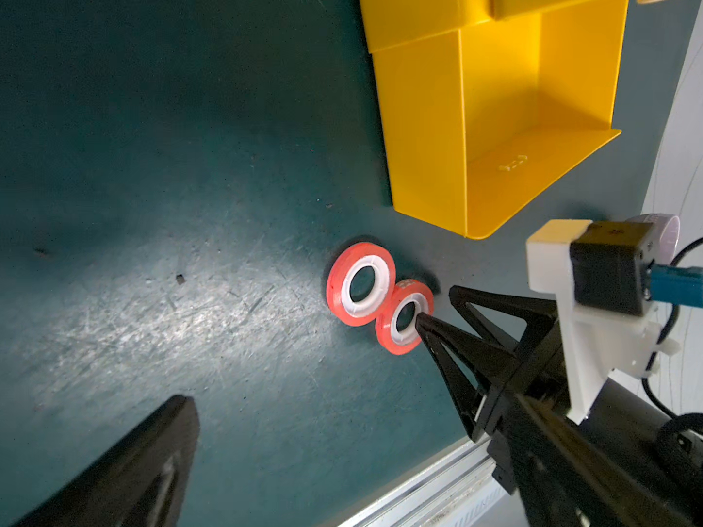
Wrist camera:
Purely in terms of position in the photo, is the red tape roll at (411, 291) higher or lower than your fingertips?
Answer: higher
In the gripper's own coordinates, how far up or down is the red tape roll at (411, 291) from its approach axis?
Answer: down by 2.1 in
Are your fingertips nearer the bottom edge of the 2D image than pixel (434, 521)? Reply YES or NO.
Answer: NO
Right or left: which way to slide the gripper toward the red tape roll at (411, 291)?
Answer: right
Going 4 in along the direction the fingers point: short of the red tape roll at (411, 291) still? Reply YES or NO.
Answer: YES
